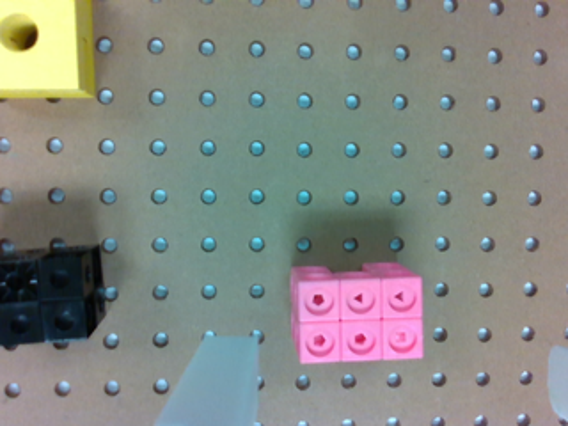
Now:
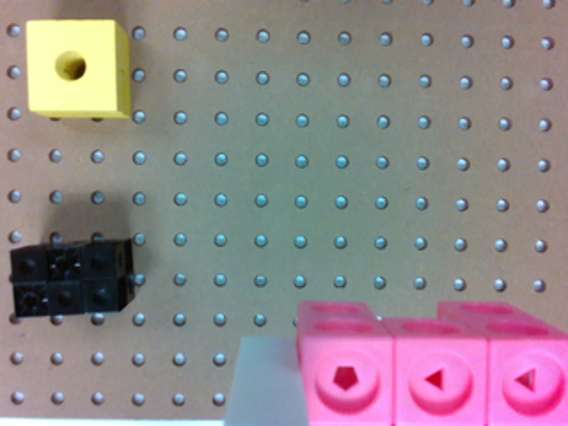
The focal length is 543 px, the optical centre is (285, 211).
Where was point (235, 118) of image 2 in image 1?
[224, 97]
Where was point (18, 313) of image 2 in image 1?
out of view
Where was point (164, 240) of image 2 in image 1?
[140, 246]
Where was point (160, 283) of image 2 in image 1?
[136, 296]
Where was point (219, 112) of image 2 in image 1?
[204, 91]
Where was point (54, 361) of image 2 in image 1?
[9, 392]
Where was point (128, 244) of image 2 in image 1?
[96, 252]
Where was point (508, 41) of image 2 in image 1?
[541, 8]
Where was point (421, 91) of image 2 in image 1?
[443, 66]
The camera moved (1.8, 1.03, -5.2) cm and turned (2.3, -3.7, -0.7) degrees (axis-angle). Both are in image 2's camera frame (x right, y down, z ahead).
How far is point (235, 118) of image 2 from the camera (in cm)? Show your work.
Match in image 1: (224, 97)
Lens distortion: small
With the camera's turn undone = (224, 97) rotated by (-2.3, 3.7, 0.7) degrees = (261, 120)
Parallax in x = 261 - 235 = 26 px
Pixels from centre = 261 - 285 = -24 px
Depth = (focal length · move right - pixels from centre · move ahead) / parallax = (543 · 1.8 - (-24) · (-5.2)) / 26 = (977.4 - 124.8) / 26 = 852.6 / 26 = 32.8 cm
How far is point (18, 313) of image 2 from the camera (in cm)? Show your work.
Match in image 1: out of view, so can't triangulate
Depth by eye ≈ 29.4 cm
